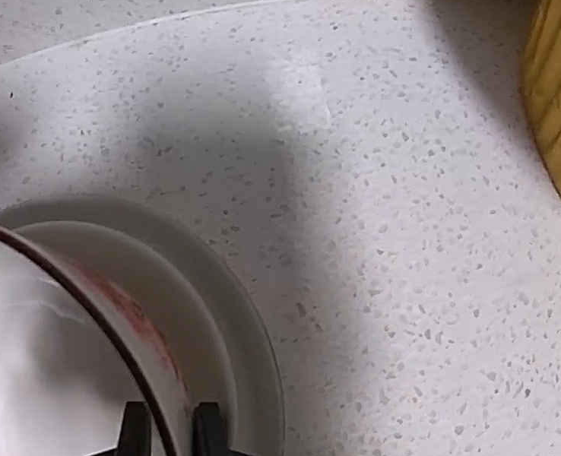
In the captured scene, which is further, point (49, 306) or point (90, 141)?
point (90, 141)

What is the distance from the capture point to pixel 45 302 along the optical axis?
0.131 meters

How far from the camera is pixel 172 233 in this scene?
151 mm

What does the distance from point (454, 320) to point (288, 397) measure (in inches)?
3.02

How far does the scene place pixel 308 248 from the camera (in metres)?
0.197

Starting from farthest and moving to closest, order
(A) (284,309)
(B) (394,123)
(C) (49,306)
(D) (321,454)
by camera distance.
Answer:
(B) (394,123) → (A) (284,309) → (D) (321,454) → (C) (49,306)

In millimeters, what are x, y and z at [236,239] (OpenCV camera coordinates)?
(-19, 5, 199)

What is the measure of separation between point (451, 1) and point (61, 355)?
0.276 m

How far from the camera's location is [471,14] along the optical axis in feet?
0.799

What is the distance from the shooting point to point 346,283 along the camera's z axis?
192 mm

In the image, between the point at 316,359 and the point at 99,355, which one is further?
the point at 316,359

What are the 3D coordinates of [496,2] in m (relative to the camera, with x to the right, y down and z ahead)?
(0.143, -0.143, 0.247)

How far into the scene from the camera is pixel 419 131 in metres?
0.215

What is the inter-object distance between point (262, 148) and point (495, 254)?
11.6 centimetres

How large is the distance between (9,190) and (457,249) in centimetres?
22.1

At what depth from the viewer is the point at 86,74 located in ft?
0.776

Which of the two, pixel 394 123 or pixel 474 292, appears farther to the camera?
pixel 394 123

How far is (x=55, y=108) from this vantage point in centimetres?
23.0

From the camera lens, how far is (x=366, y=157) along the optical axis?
0.693ft

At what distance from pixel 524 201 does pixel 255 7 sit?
0.566 feet

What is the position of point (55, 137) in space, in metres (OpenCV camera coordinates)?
(-0.116, -0.051, 0.224)

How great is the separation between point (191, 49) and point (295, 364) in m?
0.170

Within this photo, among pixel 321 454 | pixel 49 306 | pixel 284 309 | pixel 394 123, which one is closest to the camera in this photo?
pixel 49 306
